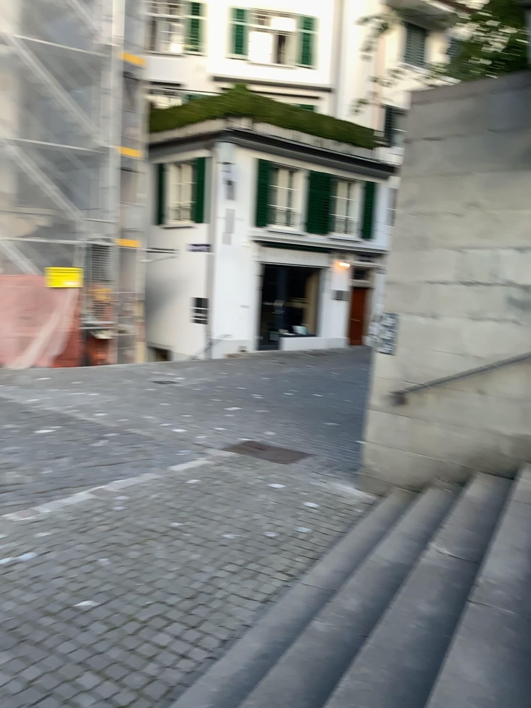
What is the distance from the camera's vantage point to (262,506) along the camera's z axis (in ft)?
15.6

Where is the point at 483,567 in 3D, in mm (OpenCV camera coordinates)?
(1034, 1040, 2783)

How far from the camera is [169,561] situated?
3715mm

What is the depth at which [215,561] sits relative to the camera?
3734 mm

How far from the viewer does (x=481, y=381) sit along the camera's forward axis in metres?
4.64

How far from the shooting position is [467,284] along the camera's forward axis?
4695 mm

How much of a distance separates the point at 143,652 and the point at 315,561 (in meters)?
1.26

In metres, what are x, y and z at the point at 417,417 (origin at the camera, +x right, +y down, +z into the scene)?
(1.29, 0.60, 4.98)

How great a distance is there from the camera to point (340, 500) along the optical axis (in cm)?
488

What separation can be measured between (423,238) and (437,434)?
164 cm

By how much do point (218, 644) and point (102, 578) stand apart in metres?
0.98

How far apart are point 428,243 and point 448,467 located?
184 centimetres

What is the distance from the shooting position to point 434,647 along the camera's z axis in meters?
2.29

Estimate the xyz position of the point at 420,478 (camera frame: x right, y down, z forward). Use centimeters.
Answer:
(128, 108, 484)

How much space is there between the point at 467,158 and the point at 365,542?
10.0 ft

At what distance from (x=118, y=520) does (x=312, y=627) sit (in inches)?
84.2

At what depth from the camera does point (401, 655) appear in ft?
7.34

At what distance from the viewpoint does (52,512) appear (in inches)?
176
